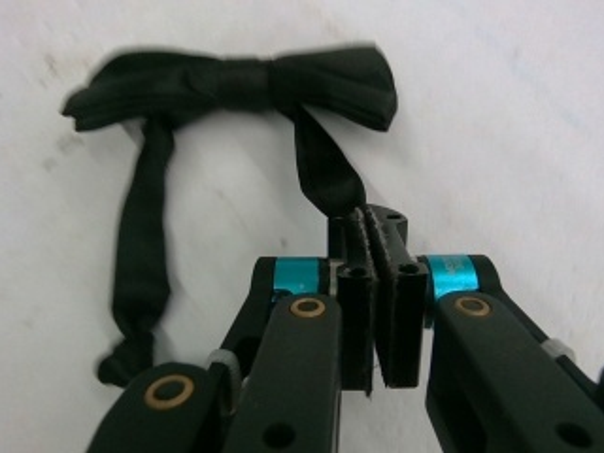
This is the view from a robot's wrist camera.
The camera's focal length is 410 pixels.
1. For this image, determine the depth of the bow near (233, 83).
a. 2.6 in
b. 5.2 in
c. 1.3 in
b
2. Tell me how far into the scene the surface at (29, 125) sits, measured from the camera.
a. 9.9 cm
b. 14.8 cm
b
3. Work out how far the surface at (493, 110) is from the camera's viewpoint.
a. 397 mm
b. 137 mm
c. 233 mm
b
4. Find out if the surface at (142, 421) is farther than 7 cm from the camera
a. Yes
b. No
b
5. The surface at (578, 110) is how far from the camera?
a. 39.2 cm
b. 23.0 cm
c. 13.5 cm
c
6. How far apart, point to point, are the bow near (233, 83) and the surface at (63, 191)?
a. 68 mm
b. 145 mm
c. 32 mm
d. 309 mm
a
